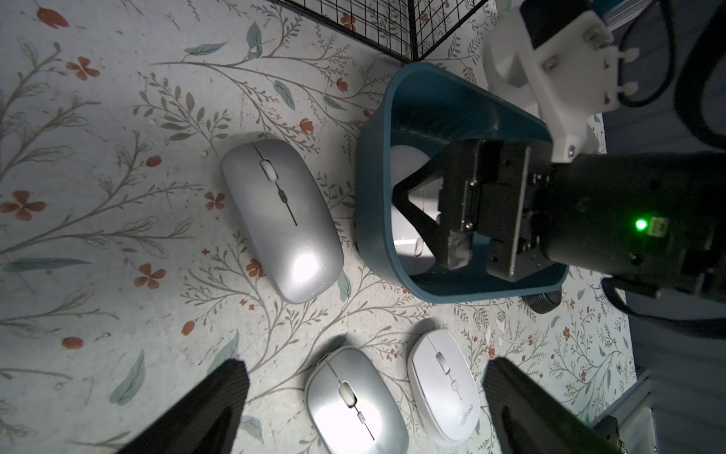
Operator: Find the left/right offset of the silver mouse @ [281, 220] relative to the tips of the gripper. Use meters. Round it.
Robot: Measured sideways from the fingers, the position of the silver mouse @ [281, 220] is 0.05 meters to the left.
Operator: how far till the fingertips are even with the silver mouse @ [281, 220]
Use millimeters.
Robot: Projected onto the approach axis, the distance from the fingertips to the silver mouse @ [281, 220] comes to 87 millimeters.
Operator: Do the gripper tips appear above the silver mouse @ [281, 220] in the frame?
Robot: No.
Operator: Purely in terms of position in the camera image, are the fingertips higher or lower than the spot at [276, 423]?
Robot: The fingertips are higher in the camera image.
